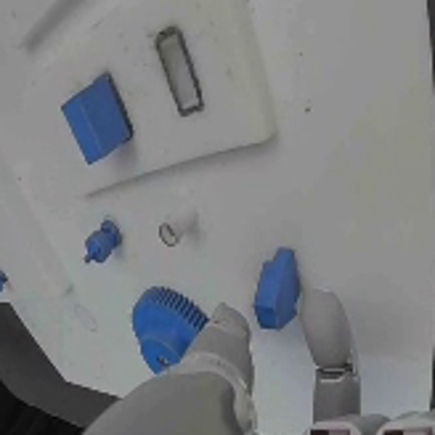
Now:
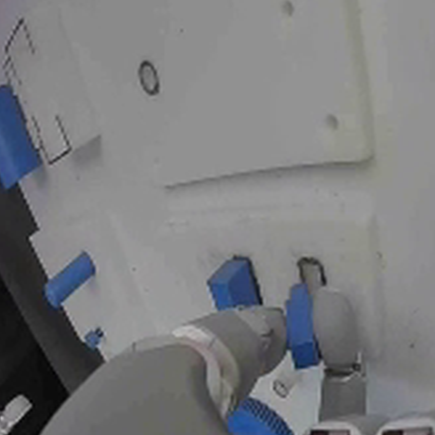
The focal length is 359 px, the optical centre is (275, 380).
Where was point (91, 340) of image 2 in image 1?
out of view
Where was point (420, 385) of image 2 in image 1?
[327, 161]
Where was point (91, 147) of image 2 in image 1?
out of view
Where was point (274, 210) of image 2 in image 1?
out of view
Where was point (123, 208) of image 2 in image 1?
out of view
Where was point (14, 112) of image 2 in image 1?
out of view
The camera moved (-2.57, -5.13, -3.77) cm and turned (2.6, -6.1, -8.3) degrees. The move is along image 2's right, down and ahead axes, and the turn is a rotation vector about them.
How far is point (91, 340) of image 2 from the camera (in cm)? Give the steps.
Same point in image 1: out of view, so can't triangulate
Estimated depth ≈ 29.6 cm
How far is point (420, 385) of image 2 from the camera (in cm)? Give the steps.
Same point in image 1: (327, 161)
Lens distortion: too large to triangulate
Estimated depth ≈ 14.8 cm
